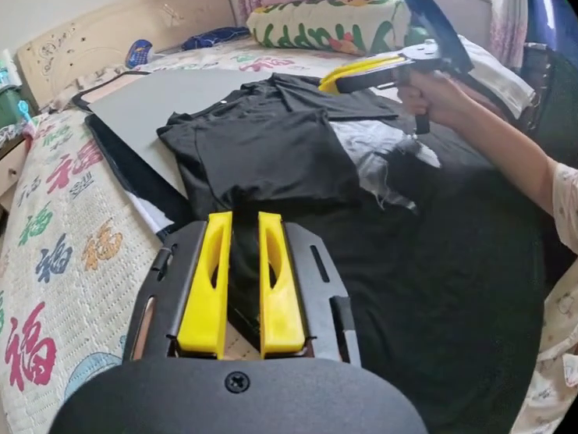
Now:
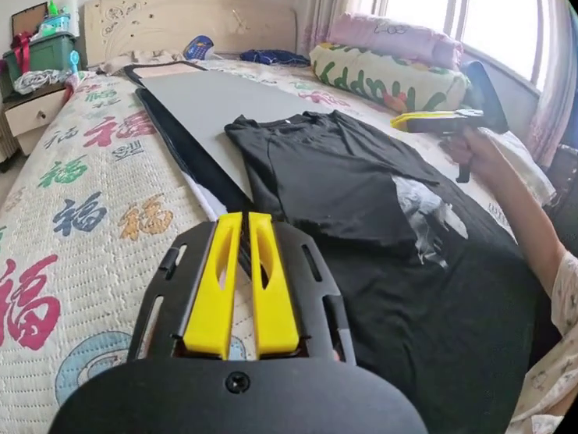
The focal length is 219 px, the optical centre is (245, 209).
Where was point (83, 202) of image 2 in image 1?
[54, 247]
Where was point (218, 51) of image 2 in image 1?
[158, 50]
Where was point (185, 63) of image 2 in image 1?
[128, 73]
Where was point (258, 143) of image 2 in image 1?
[186, 136]
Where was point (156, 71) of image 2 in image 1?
[102, 91]
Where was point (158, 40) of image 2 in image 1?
[98, 60]
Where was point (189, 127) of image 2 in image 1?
[130, 142]
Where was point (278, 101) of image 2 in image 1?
[218, 82]
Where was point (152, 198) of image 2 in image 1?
[103, 225]
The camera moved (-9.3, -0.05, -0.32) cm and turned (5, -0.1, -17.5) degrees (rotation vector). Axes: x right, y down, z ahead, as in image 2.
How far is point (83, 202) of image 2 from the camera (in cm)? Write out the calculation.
In image 1: (54, 247)
Lens distortion: too large to triangulate
Estimated depth ≈ 32.8 cm
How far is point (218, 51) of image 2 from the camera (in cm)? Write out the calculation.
In image 1: (158, 50)
Lens distortion: too large to triangulate
Estimated depth ≈ 202.4 cm
